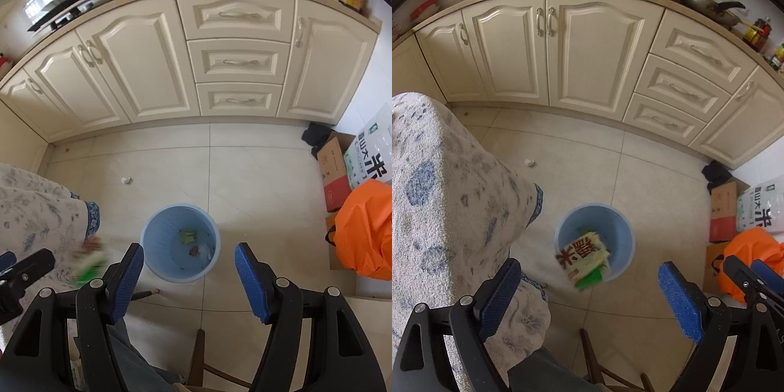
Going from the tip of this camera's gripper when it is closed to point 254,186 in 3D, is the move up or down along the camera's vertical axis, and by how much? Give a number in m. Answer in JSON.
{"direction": "up", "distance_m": 0.082}

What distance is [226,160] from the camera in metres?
0.892

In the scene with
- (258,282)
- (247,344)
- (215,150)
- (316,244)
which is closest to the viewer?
(258,282)

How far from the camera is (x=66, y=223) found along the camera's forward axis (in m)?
0.278

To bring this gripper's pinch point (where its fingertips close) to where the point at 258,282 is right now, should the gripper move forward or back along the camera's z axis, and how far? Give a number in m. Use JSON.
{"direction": "back", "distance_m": 0.053}

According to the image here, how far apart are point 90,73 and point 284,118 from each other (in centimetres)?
100.4

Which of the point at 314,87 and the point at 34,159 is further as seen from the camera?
the point at 34,159

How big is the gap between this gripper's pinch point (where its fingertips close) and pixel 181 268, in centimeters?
62.4

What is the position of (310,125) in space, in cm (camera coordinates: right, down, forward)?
(65.5, -39.6, 85.7)

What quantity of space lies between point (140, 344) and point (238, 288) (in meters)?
0.525

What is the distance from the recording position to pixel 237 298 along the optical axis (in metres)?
0.668

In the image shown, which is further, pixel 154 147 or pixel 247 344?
pixel 154 147

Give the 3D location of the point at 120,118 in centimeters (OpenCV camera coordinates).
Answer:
(-42.2, -43.8, 92.4)

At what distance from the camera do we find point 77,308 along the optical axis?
5.2 centimetres

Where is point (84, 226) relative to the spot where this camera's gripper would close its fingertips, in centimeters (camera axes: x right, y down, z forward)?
(-22.1, 2.3, 19.8)

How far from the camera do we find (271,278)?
0.079 metres

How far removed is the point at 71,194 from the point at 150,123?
0.688 metres

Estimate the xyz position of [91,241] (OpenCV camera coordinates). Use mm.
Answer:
(-240, 103, 370)

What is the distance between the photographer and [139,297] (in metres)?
0.614

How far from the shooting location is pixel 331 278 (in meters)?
0.628

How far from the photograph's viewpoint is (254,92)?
2.391 ft

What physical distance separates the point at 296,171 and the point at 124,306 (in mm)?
939

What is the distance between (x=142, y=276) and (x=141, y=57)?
0.926m

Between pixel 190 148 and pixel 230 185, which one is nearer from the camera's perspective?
pixel 230 185

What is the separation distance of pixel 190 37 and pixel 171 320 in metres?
1.118

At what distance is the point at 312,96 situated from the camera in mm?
670

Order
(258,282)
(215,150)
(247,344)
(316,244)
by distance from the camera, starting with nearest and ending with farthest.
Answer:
(258,282)
(247,344)
(316,244)
(215,150)
